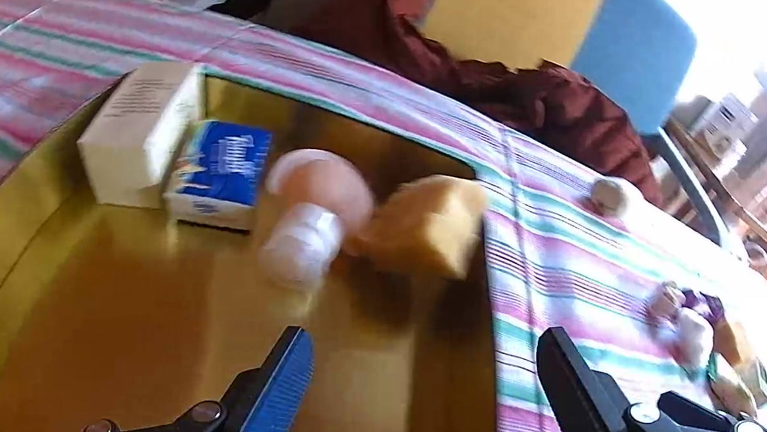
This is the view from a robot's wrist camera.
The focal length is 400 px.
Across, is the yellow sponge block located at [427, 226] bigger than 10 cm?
No.

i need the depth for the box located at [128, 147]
17.0 cm.

